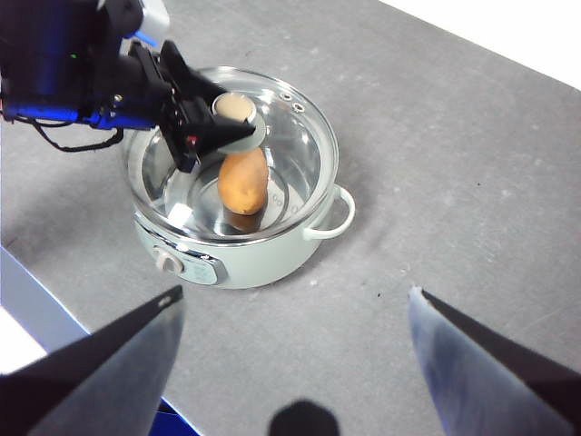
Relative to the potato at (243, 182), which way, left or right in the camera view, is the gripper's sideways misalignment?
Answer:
right
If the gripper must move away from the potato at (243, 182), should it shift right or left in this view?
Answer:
right
